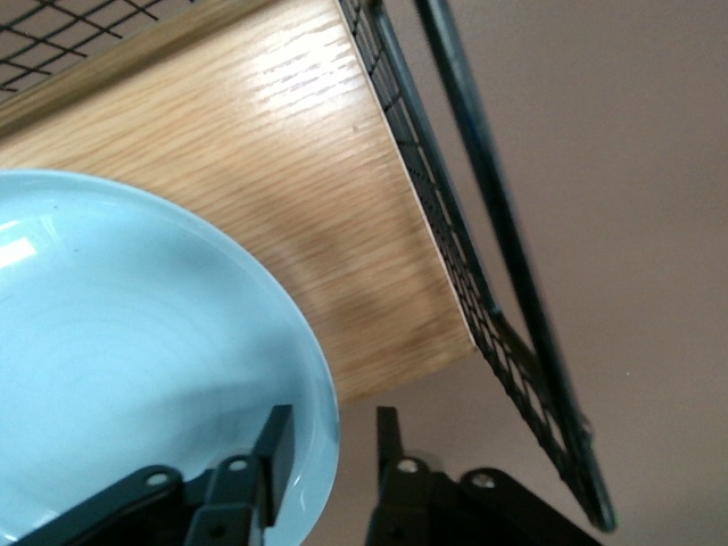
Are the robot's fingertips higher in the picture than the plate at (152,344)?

no

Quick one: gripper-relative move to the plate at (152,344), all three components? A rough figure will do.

71 mm left, then 33 mm up, then 8 mm forward

